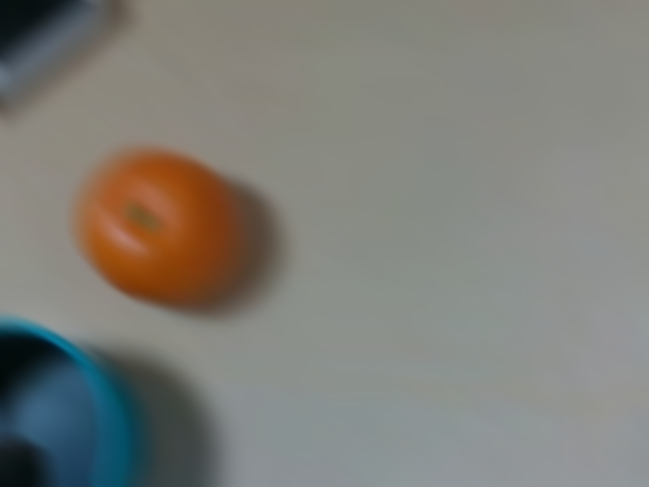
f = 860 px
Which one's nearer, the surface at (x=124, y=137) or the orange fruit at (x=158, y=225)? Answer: orange fruit at (x=158, y=225)
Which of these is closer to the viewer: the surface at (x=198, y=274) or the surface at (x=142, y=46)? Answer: surface at (x=198, y=274)
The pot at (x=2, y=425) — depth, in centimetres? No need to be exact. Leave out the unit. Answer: 45
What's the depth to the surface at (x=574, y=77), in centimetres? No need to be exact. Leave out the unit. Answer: 47
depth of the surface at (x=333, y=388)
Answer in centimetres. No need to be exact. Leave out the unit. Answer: 45
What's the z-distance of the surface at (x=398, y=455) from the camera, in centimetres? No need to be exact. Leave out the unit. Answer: 44
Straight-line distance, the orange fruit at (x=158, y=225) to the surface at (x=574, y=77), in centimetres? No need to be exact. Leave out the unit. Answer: 23
